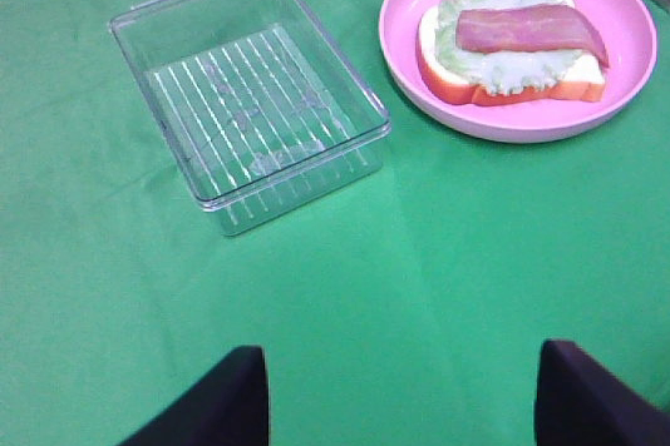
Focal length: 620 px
(1) Which way and how far, on each of its three axes, should the hand travel to reach the bacon near <542, 26>? No need to be exact.
Solution: 11 centimeters right, 5 centimeters up and 39 centimeters forward in the gripper frame.
